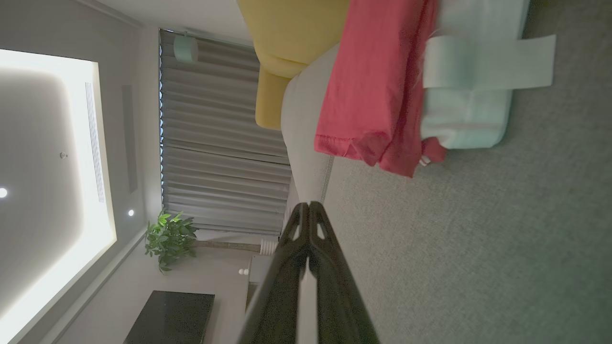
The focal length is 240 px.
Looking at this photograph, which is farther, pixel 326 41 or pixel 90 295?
pixel 90 295

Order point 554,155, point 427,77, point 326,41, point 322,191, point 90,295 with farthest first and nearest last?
point 90,295, point 326,41, point 322,191, point 427,77, point 554,155

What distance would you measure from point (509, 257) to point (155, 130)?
159.95 inches

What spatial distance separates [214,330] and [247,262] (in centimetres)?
111.4

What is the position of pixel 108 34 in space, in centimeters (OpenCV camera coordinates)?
(-216.0, -170.9, 244.3)

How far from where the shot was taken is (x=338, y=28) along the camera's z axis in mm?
611

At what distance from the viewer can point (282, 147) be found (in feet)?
12.184

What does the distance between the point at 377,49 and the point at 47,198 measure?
272.9 cm

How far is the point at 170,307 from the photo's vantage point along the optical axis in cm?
254.7

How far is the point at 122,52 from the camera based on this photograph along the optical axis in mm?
2702

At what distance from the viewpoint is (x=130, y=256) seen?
322.8cm

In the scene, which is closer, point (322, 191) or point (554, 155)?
point (554, 155)

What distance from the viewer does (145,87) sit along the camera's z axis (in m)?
3.127

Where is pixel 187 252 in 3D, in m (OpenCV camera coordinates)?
(-1.717, 0.887, 3.380)

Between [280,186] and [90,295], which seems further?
[280,186]

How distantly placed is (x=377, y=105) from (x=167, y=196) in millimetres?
4346

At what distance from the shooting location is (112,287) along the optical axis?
2737 mm

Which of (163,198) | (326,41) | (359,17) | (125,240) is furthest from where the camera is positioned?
(163,198)

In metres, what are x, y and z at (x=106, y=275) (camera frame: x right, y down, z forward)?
(-2.479, 1.057, 2.827)

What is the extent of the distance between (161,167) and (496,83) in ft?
13.849

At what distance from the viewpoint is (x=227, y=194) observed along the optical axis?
12.864ft

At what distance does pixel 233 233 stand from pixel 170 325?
183.4 cm

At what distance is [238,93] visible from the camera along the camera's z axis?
11.092 ft
